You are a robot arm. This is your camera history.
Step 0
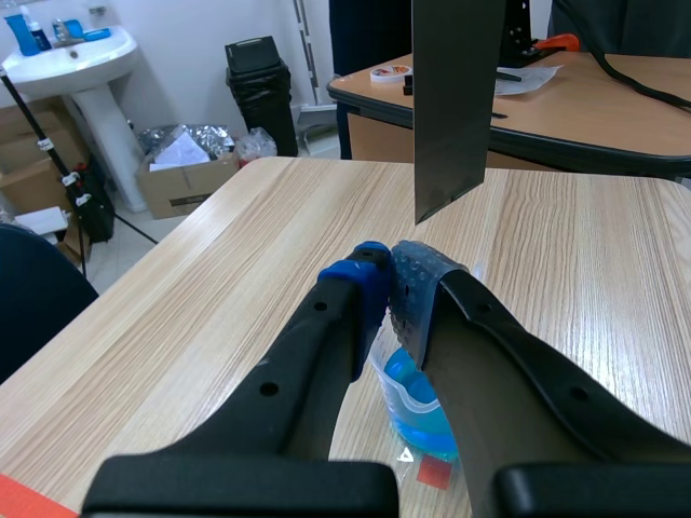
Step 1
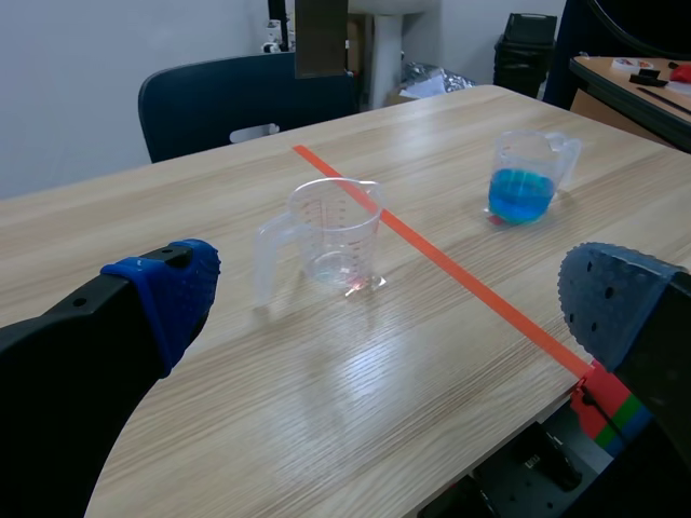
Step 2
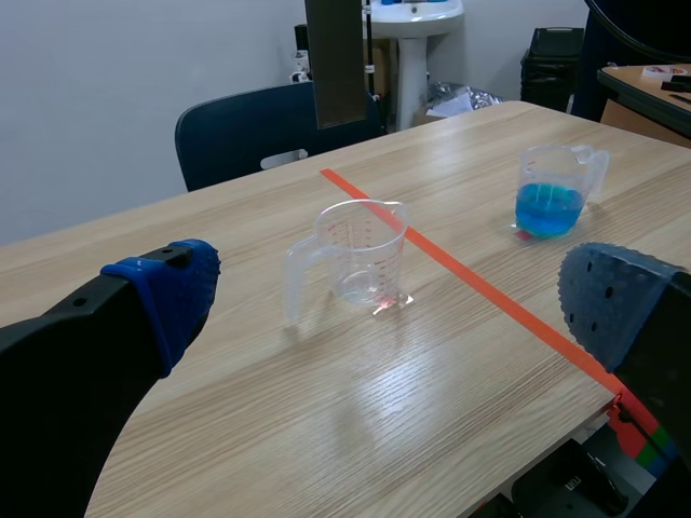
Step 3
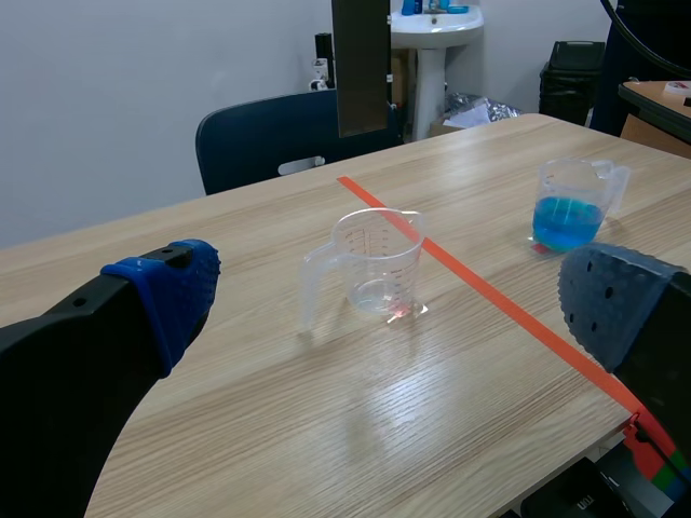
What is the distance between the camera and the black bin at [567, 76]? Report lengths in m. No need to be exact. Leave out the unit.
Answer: 2.2
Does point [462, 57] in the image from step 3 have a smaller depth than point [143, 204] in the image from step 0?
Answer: no
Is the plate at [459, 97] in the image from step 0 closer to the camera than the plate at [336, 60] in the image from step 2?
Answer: yes
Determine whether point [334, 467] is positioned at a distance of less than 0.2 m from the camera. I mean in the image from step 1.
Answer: no
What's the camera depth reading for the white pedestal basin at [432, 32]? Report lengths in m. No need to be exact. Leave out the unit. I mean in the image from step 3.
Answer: 2.3
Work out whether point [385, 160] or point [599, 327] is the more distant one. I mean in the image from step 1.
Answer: point [385, 160]
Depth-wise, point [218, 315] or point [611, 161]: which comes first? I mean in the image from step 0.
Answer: point [218, 315]
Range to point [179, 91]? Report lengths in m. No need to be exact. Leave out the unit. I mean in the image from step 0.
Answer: 2.2
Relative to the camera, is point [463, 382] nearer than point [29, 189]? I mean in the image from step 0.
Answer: yes
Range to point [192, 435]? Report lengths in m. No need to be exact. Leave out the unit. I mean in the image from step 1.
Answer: 0.3
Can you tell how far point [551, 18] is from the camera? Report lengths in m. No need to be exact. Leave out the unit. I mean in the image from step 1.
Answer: 2.3
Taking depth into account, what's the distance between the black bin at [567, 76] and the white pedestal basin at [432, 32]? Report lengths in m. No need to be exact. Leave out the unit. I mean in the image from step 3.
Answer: 0.8
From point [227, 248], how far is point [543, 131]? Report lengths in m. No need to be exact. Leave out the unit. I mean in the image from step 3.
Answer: 0.7
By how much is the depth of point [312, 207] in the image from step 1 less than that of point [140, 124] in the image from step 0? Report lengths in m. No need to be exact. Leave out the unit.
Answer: 1.8
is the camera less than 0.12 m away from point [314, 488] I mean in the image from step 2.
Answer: no
